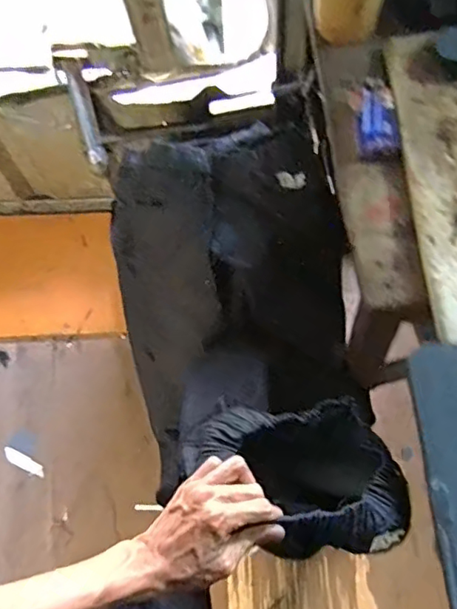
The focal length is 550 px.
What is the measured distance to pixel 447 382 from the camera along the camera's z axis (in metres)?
0.584

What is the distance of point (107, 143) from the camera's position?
1.372m

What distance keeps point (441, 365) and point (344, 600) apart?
3.008ft

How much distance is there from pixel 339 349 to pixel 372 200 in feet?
1.077

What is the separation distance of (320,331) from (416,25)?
47.1 cm

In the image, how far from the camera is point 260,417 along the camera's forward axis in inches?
23.85

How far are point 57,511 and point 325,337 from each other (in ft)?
3.022

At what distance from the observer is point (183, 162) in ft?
3.156

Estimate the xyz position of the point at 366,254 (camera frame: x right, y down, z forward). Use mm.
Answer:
(169, -61, 671)

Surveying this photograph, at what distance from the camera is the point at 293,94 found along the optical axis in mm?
1138

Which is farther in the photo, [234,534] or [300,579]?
[300,579]

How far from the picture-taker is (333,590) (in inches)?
49.70

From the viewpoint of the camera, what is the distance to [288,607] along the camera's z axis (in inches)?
49.91

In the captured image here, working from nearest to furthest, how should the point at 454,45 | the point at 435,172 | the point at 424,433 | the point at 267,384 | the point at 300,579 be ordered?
the point at 424,433
the point at 435,172
the point at 454,45
the point at 267,384
the point at 300,579

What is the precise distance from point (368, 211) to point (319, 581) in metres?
0.971

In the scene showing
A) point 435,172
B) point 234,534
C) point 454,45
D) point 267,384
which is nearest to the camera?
point 234,534

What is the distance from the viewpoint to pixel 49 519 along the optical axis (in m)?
1.428

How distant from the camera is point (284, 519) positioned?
494 millimetres

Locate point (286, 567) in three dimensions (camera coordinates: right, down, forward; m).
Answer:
(0.140, 0.635, 1.292)

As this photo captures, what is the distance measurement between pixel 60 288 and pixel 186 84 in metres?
0.669

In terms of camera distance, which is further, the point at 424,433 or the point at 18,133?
the point at 18,133

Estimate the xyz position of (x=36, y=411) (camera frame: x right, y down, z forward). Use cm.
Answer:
(-52.1, 29.4, 152.8)

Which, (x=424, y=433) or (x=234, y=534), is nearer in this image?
(x=234, y=534)
